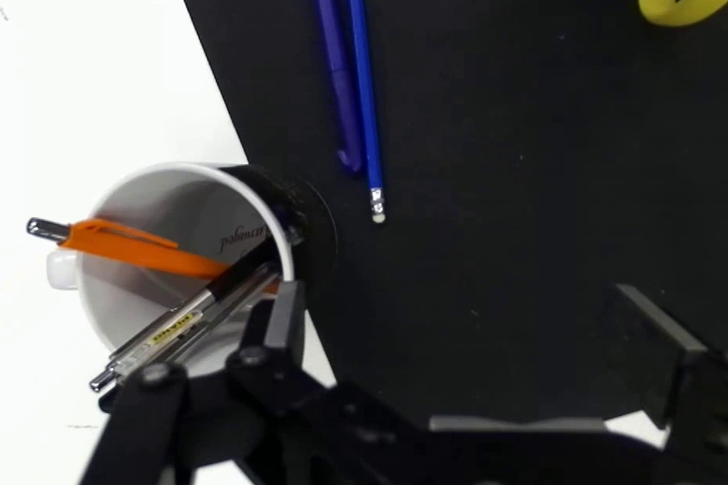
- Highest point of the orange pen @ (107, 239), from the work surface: 113 mm
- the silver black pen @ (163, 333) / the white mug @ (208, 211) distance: 101 mm
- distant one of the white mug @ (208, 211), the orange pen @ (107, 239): the white mug
